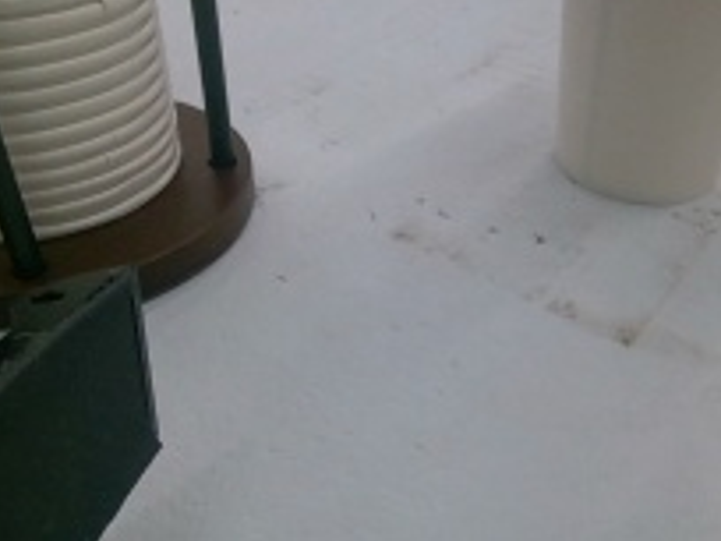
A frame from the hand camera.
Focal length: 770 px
Is pixel (288, 111) nearer to the point the photo was taken from than pixel (411, 422)? Write 1 for yes and 0 for no.
Answer: 0
Between pixel (584, 309) and pixel (330, 132), which is at greater depth? Tell me briefly.
Answer: Pixel (330, 132) sits farther back.
Between pixel (595, 302) and pixel (58, 344), which is further from where the shot was taken? Tell me briefly.
Answer: Pixel (595, 302) is the farther one.
Estimate how far from the lens pixel (669, 160) is. No need to be exact. Tell me briefly.
Answer: The depth is 22 centimetres.
how far pixel (330, 132) from pixel (288, 111)
No need to be exact. Tell me briefly.
Answer: Somewhere around 2 centimetres.
I need the actual distance from pixel (669, 160) to pixel (58, 344), not the on-screen one. No need to be exact. Tell me briefly.
Answer: approx 19 centimetres
I'd like to know the distance between pixel (411, 422) and pixel (584, 309). No need to be exact. Tell me briefly.
Answer: roughly 6 centimetres
